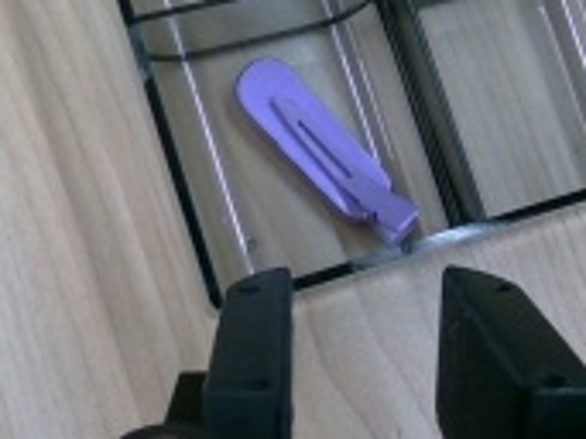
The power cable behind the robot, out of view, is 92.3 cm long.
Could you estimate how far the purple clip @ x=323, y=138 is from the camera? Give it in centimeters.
17.7
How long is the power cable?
92.3 cm
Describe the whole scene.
A purple hair clip lies in one section of a clear, dark-edged organizer on a light wood-grain surface. Two black gripper fingers reach in from the bottom of the view. The neighbouring section on the right looks empty in the part that can be seen.
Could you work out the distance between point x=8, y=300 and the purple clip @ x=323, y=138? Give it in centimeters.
8.0
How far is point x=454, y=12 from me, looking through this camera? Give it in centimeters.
19.5
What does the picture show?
A robot gripper's black fingers are near a clear organizer holding a purple hair clip on a wood-grain surface.
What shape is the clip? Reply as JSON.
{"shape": "elongated with a rounded end"}
